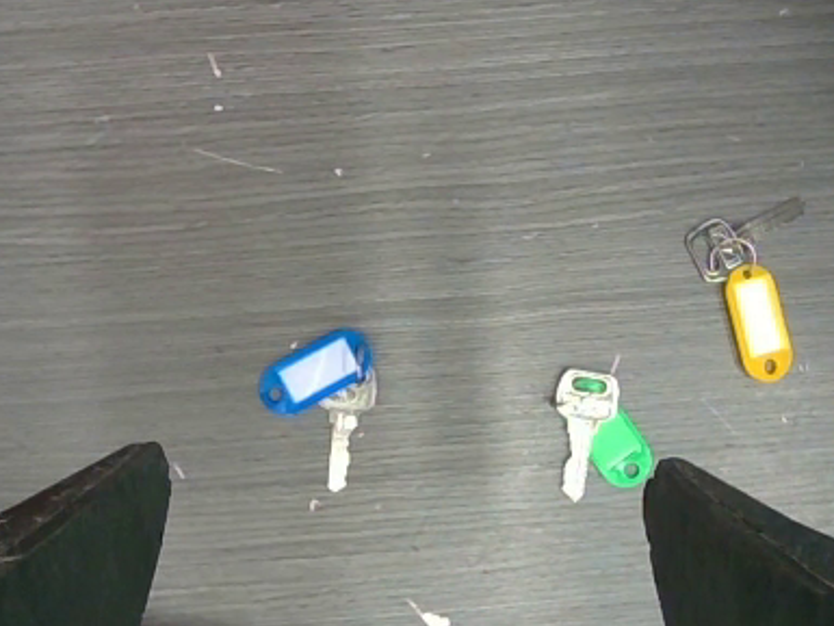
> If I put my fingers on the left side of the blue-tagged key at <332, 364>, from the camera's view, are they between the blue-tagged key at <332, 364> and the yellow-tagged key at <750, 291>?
no
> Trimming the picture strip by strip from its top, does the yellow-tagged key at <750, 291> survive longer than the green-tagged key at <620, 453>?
no
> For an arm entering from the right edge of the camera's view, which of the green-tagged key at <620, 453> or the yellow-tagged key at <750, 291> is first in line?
the yellow-tagged key
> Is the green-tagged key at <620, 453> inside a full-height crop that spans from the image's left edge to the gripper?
no
